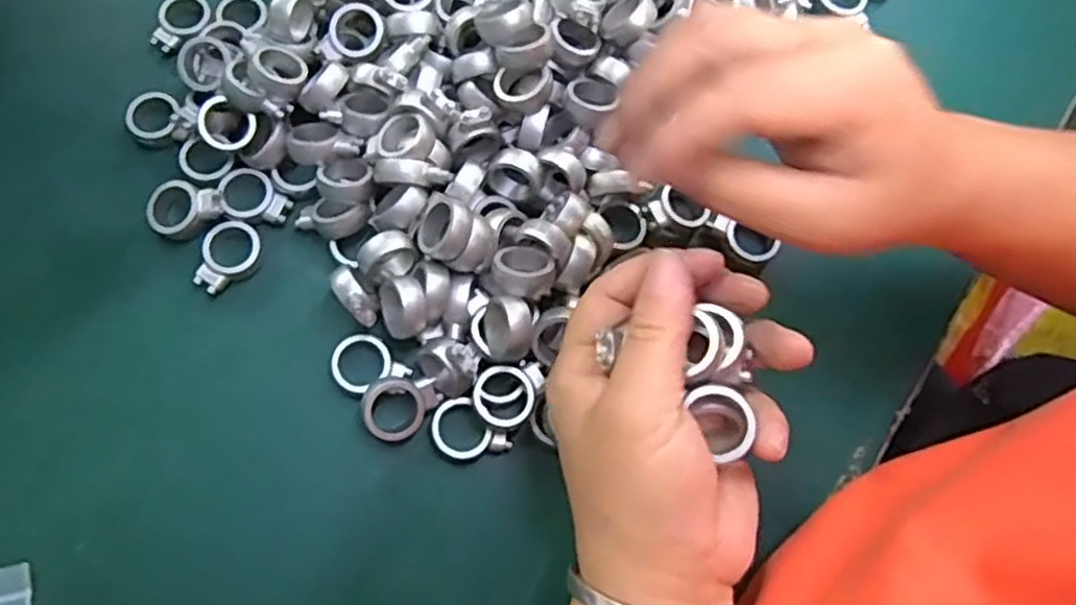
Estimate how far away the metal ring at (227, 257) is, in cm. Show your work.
Edges: (220, 222), (220, 293)
True size ~ 3.2 cm
Size in the image = 293 - 222 = 71 px
Focal length ~ 730 px
Distance = focal length * true size / size in the image = 730 * 3.2 / 71 = 32.9 cm
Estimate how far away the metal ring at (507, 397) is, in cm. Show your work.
Edges: (504, 365), (504, 430)
True size ~ 2.7 cm
Size in the image = 430 - 365 = 65 px
Distance = focal length * true size / size in the image = 730 * 2.7 / 65 = 30.3 cm
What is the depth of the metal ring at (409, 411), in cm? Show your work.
Edges: (393, 376), (393, 444)
True size ~ 2.8 cm
Size in the image = 444 - 376 = 68 px
Distance = focal length * true size / size in the image = 730 * 2.8 / 68 = 30.1 cm
